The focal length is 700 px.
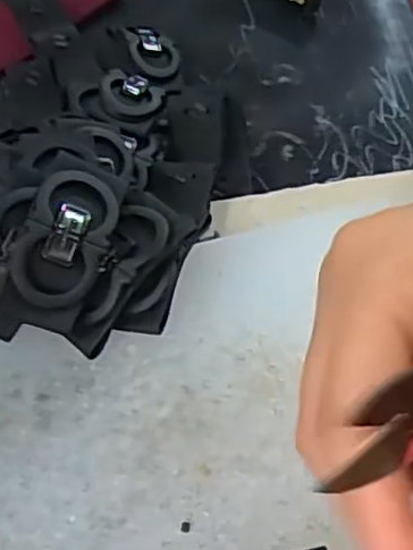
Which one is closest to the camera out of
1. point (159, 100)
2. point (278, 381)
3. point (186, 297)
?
point (278, 381)

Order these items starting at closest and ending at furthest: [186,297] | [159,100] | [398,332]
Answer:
[398,332]
[186,297]
[159,100]

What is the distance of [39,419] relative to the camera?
238 millimetres

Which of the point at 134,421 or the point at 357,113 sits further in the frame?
the point at 357,113

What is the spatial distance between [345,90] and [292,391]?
193mm

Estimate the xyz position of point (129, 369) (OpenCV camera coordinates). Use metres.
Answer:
(-0.026, 0.032, 0.242)

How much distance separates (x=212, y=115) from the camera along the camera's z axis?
317 millimetres

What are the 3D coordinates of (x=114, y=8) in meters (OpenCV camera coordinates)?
(-0.053, -0.157, 0.421)

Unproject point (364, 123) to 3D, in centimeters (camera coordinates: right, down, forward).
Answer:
(7.9, -7.5, 34.1)

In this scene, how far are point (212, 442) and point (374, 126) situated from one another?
0.623ft

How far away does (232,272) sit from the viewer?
0.848ft

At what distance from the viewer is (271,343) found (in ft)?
0.785

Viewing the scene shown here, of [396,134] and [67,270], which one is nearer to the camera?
[67,270]

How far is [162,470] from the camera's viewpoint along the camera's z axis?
22.1 centimetres

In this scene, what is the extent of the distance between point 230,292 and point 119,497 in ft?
0.261

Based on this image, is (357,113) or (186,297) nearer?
(186,297)

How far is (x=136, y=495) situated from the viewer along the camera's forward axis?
0.716ft

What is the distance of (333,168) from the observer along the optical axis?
0.331 meters

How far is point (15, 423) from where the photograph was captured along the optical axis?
238 millimetres

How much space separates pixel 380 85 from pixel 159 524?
0.247 meters

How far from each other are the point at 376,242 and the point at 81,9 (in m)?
0.327

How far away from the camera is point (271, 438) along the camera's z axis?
220 mm

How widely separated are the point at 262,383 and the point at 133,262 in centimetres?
5.9
